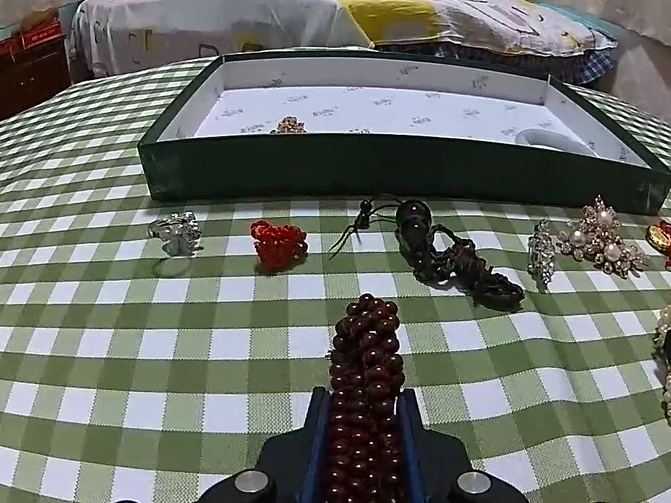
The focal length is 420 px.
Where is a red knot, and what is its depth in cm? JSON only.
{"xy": [280, 243], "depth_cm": 16.8}
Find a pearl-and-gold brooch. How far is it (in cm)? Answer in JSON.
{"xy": [601, 243], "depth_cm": 19.2}
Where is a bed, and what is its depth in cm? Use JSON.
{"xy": [331, 14], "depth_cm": 52.1}
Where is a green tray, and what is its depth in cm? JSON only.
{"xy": [297, 178], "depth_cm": 20.7}
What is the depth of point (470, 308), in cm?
16.5
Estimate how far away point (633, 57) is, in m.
1.251
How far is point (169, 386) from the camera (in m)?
0.130
